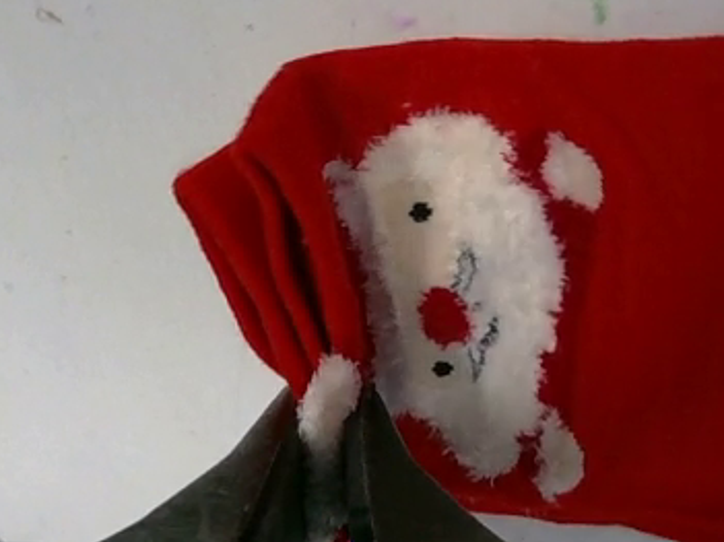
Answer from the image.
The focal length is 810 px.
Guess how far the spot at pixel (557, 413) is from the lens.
Around 0.132 m.
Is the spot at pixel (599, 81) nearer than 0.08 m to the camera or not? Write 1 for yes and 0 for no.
0
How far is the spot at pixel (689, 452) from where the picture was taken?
Around 0.127 m.
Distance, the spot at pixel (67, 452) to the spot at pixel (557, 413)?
Around 0.148 m.
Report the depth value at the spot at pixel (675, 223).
Around 0.114 m.
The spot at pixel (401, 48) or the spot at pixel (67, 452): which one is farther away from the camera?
The spot at pixel (67, 452).
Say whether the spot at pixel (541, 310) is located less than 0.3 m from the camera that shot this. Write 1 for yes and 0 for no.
1
